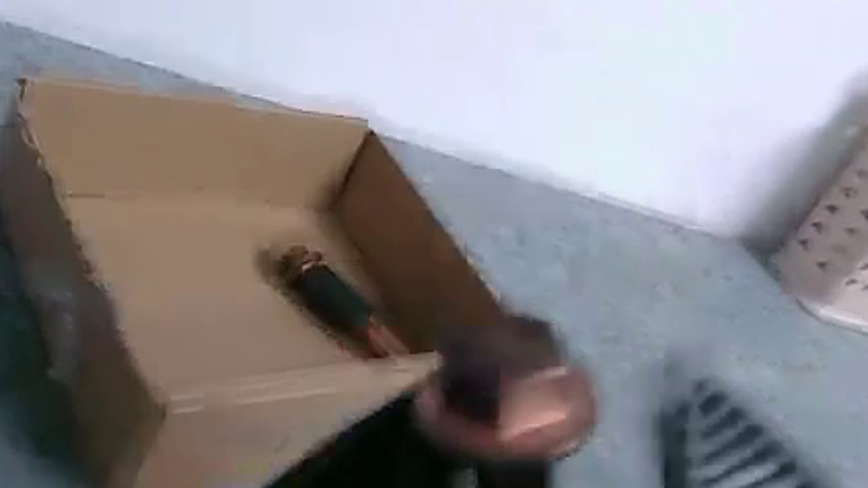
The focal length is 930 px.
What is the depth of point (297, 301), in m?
0.392
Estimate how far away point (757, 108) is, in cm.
63.0
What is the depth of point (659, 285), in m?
0.605
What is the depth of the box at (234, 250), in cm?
37.6
